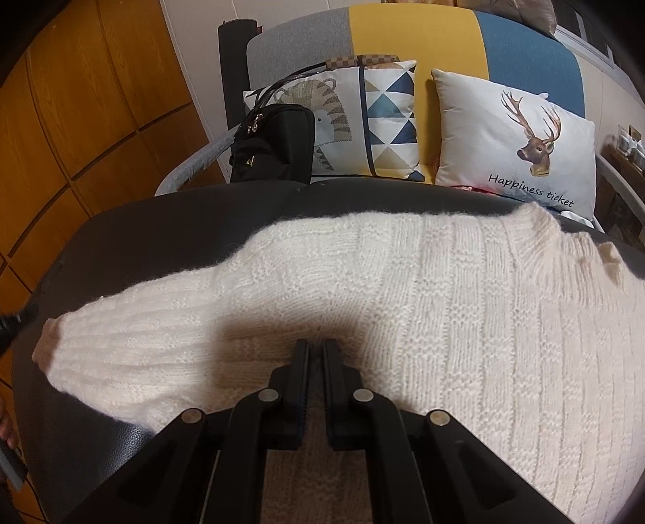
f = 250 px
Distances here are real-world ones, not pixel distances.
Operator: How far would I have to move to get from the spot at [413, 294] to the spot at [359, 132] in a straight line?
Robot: 53.5 centimetres.
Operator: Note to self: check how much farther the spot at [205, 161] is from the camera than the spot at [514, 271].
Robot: 45.7 centimetres.
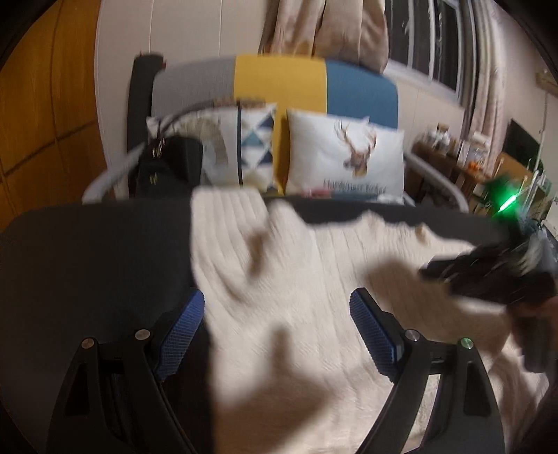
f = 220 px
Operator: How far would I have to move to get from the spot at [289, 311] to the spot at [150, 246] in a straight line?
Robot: 21.2 centimetres.
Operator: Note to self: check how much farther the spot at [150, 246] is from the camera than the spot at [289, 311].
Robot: 7.5 centimetres.
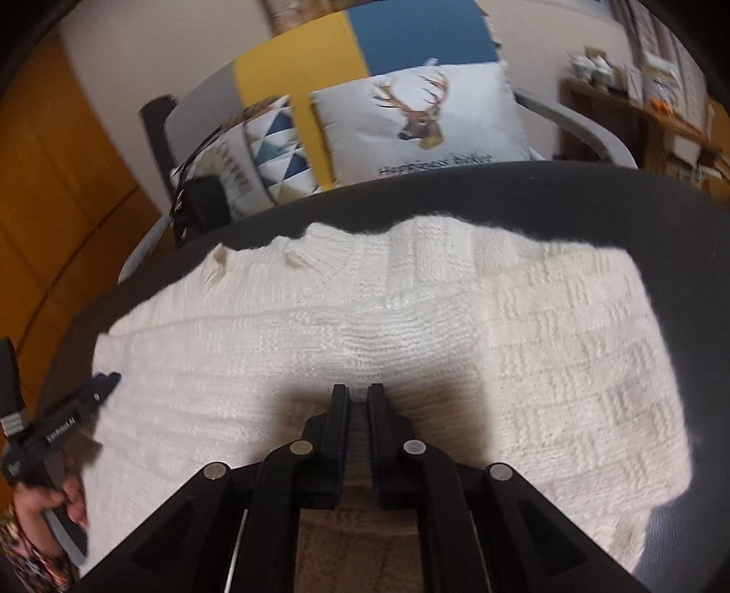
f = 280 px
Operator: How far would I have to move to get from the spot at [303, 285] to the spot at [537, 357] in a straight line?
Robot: 14.8 centimetres.
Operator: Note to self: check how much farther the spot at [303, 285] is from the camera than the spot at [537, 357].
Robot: 7.1 centimetres.
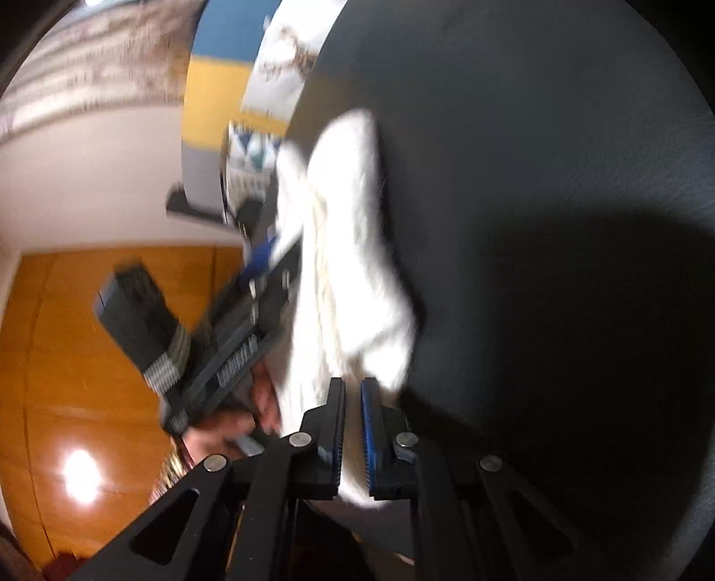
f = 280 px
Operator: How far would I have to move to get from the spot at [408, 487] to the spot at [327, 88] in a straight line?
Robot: 30.6 centimetres.
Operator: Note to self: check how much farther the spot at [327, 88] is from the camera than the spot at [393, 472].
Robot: 13.7 centimetres.
